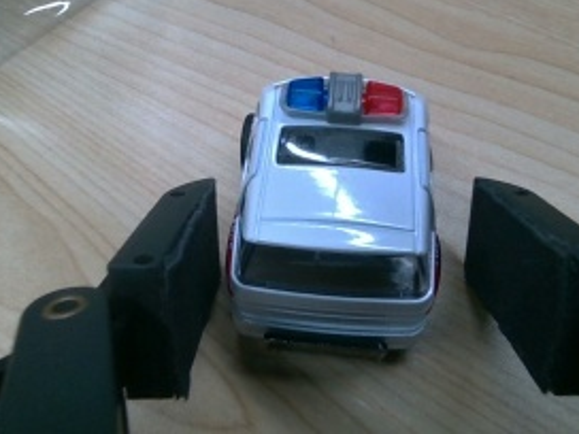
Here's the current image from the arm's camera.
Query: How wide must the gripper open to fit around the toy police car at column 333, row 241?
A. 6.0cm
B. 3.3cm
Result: B
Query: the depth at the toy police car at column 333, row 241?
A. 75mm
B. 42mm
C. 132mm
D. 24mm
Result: A
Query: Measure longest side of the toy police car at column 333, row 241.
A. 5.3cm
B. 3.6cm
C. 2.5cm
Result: A
